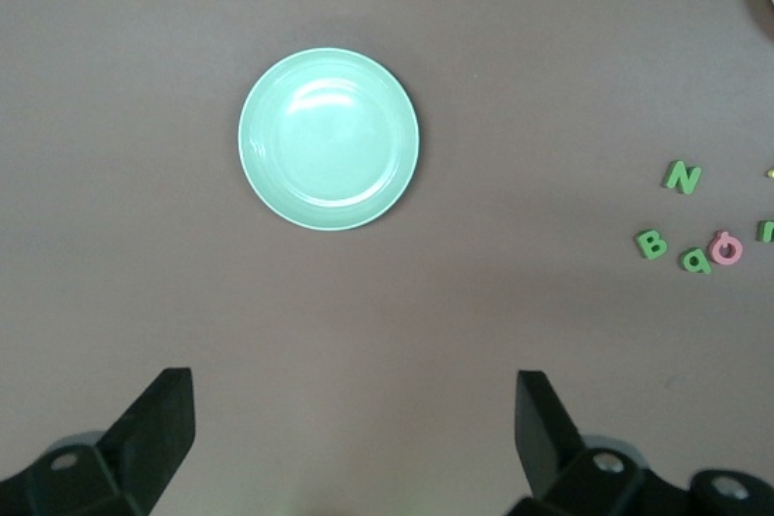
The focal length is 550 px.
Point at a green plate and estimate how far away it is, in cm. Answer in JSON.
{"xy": [329, 127], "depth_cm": 62.0}
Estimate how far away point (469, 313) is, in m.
0.644
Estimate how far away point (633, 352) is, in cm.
64.1
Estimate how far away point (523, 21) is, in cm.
59.6
